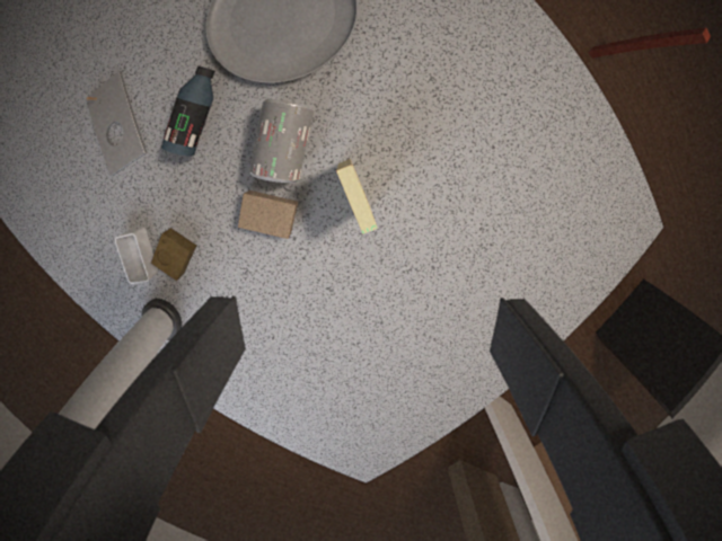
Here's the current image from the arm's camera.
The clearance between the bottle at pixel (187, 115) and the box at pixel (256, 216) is 10.3 cm.
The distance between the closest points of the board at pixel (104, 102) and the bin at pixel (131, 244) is 10.8 cm.
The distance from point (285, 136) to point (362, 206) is 13.9 cm.
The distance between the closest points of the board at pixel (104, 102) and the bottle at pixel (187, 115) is 5.6 cm.
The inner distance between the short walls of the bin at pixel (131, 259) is 8.7 cm.
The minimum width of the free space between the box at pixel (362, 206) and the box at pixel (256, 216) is 8.1 cm.
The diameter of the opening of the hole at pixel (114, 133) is 4.4 cm.
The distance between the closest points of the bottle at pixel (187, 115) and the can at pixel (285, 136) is 8.4 cm.
